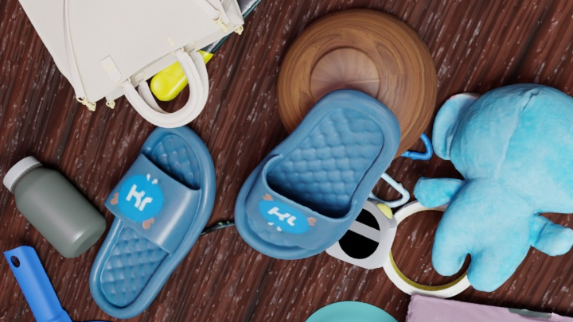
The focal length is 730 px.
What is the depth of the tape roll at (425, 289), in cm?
68.1
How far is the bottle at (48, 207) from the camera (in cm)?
76.9
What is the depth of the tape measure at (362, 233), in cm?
68.7
